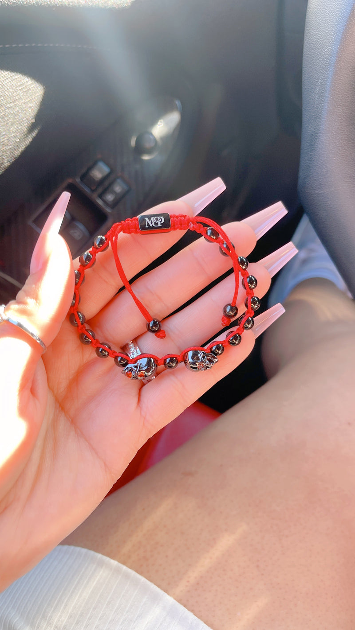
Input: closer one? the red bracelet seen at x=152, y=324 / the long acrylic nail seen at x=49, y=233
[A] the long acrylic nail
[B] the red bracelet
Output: A
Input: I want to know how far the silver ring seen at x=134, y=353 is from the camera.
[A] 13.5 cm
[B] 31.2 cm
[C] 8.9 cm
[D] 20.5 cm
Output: D
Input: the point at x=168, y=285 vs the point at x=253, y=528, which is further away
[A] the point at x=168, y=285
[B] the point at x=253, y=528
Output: A
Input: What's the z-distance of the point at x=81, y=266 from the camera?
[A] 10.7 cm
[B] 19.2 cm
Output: B
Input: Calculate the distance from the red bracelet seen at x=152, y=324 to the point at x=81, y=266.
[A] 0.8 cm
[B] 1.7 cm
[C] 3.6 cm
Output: C
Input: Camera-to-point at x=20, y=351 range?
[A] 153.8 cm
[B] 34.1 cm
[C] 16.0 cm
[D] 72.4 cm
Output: C
